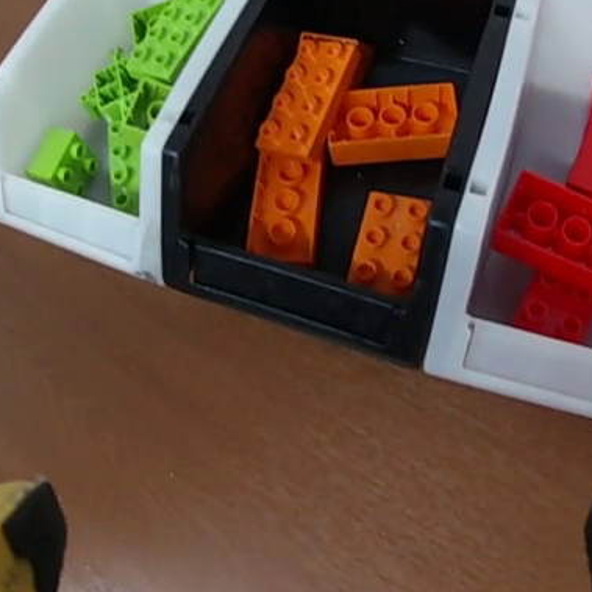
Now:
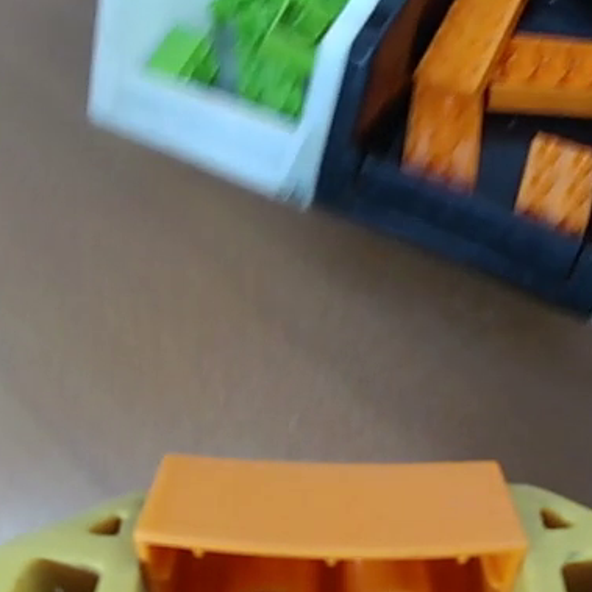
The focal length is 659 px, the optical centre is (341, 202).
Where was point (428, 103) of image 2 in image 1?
[274, 168]
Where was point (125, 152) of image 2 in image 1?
[28, 241]
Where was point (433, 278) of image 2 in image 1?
[287, 335]
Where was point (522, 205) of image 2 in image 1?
[357, 261]
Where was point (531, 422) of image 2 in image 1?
[384, 462]
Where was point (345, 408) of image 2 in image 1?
[216, 458]
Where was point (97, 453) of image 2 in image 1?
hidden
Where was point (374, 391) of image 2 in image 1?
[239, 441]
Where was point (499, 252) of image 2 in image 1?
[325, 313]
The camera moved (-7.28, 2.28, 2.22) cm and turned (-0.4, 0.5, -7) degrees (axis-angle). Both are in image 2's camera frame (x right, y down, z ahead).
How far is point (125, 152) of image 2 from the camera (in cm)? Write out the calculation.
In image 1: (28, 241)
Lens distortion: too large to triangulate
Depth by eye ≈ 31.6 cm
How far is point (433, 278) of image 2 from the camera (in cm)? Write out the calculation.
In image 1: (287, 335)
Lens distortion: small
Corrected for the turn = (287, 335) rotated by (0.4, -0.5, 7) degrees = (266, 322)
Disparity in x = 266 − 433 = -167 px
Pixels from centre = 266 − 341 = -75 px
Depth = (focal length × move right − pixels from centre × move ahead) ÷ disparity = (659 × (-7.28) − (-75) × 2.22) ÷ (-167) = (-4797.52 − (-166.5)) ÷ (-167) = -4631.02 ÷ (-167) = 27.7 cm
